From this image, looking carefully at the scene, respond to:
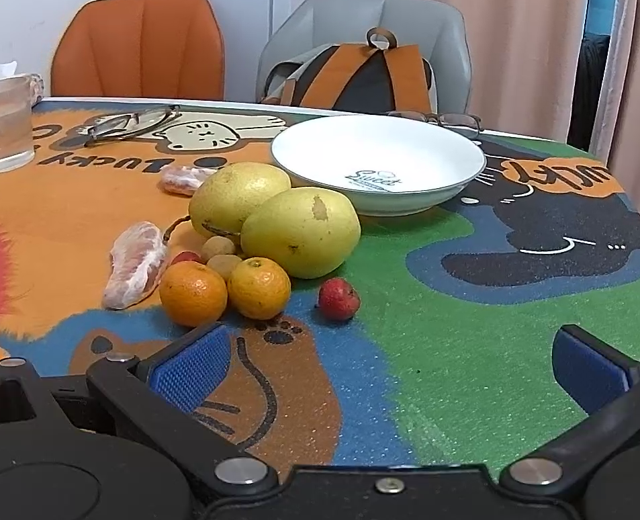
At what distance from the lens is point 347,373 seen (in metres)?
0.27

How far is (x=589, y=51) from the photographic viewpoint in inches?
57.80

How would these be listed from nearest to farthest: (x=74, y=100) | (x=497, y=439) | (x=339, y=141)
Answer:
(x=497, y=439) < (x=339, y=141) < (x=74, y=100)

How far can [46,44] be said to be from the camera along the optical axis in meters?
1.04

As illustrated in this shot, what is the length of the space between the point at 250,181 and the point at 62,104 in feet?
1.98

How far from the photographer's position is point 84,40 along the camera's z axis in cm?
111.3

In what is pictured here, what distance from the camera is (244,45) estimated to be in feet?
4.07

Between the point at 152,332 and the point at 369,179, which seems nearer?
the point at 152,332

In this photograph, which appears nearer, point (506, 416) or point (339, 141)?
point (506, 416)

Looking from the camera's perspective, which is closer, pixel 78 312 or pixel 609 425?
pixel 609 425

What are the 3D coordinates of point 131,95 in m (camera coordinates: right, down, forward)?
(-0.511, -0.419, 1.212)

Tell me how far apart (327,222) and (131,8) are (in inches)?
46.36

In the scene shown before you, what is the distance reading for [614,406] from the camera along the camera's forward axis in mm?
69

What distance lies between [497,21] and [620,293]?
143.2cm

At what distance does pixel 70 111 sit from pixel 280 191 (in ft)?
1.79

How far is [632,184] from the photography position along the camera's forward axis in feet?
5.22

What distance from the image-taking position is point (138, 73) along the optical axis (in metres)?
1.20

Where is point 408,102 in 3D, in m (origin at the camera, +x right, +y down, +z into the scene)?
(0.158, -0.286, 0.871)

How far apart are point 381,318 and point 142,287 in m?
0.16

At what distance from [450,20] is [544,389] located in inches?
34.87

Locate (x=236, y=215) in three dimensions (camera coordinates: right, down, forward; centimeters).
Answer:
(-6.0, -3.1, 35.1)

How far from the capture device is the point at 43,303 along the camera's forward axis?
31.6 centimetres

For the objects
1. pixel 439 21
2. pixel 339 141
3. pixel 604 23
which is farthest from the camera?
pixel 604 23
